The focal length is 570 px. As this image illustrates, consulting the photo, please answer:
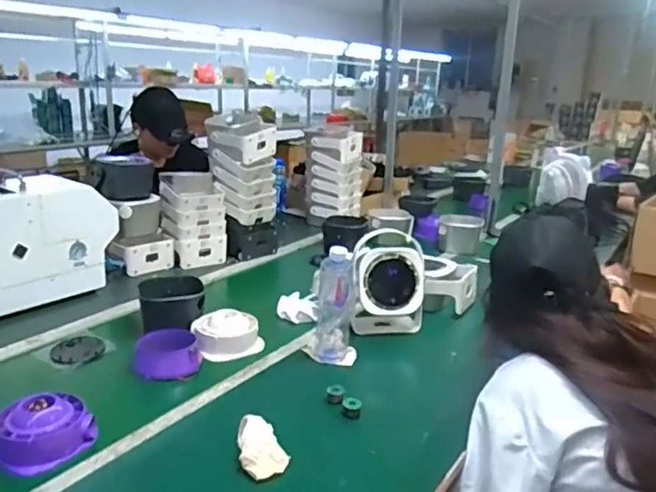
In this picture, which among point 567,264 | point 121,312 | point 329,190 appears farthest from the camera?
point 329,190

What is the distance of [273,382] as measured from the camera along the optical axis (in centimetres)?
107.7

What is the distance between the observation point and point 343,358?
1.16m

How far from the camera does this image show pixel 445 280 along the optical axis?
1.40 m

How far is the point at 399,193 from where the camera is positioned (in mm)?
2613

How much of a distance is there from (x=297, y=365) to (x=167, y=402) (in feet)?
0.85

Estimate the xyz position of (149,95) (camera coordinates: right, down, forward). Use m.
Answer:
(-0.680, -0.572, 2.142)

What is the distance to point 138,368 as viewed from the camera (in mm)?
1089

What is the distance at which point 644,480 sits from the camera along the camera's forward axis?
742 millimetres

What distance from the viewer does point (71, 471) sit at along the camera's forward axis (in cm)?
80.6

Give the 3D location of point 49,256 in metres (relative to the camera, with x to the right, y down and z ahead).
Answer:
(-0.668, 0.025, 1.337)

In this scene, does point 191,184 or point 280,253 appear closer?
point 191,184

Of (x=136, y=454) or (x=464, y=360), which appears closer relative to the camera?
(x=136, y=454)

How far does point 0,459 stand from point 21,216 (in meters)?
0.61

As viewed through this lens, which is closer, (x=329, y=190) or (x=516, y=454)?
(x=516, y=454)

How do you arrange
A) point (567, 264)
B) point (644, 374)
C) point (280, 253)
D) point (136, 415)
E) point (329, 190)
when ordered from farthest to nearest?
point (329, 190), point (280, 253), point (136, 415), point (567, 264), point (644, 374)

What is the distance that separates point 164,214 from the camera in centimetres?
171.5

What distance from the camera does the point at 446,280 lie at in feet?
4.58

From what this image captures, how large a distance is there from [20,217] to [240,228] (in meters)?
0.67

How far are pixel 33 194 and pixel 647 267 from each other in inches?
80.47

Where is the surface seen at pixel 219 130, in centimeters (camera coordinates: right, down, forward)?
(-34.4, -36.5, 179.2)

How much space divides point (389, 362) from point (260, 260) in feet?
2.36

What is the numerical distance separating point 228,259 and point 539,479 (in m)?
1.17
